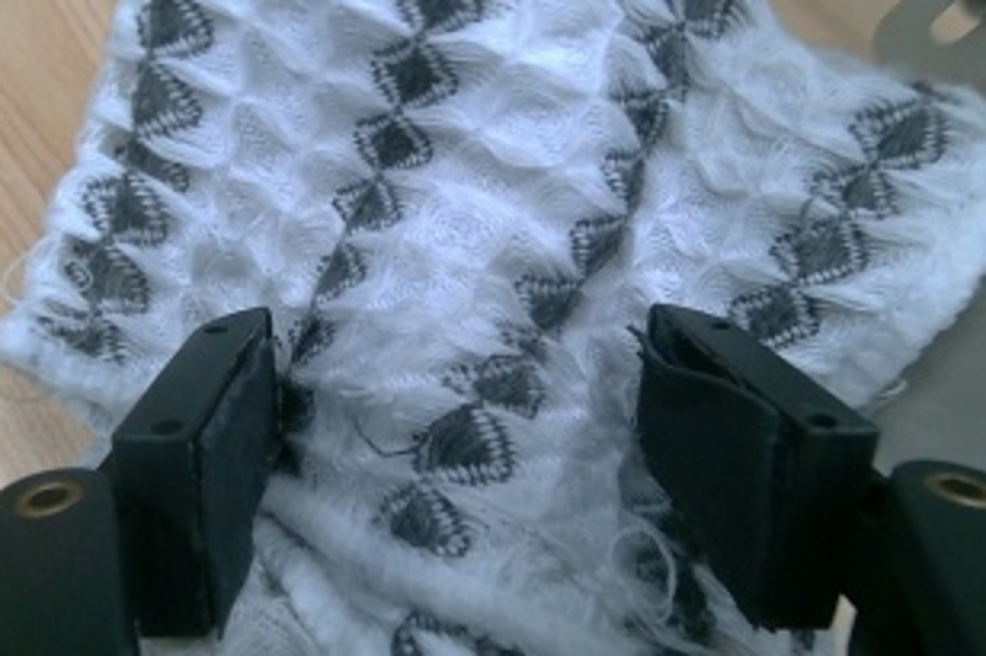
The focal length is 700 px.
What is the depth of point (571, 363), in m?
0.090
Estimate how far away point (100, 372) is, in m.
0.089
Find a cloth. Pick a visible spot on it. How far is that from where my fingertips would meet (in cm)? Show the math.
Where the fingertips would meet: at (456, 360), depth ≈ 11.2 cm
Cloth: at (494, 164), depth ≈ 9.3 cm
Ahead = object depth - fingertip depth = 9.3 - 11.2 = -1.9 cm
Right of the fingertips ≈ 0.3 cm
Down from the fingertips ≈ -2.8 cm
Distance = √(ahead² + right² + down²) = √((-1.9)² + 0.3² + (-2.8)²) = 3.4 cm
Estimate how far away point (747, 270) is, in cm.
9.9
